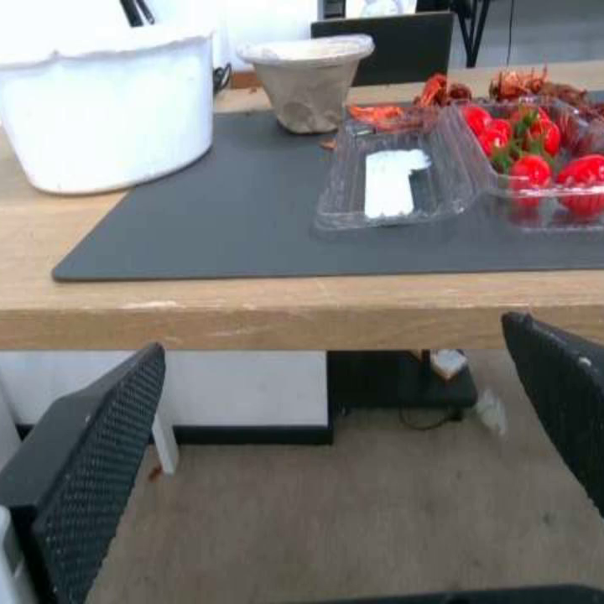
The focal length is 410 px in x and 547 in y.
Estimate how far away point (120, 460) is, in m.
0.097
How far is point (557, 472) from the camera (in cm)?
102.2
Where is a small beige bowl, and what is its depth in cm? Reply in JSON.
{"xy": [308, 77], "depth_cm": 40.2}
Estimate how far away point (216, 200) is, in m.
0.334
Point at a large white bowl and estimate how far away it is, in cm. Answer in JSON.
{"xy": [104, 106], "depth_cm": 33.3}
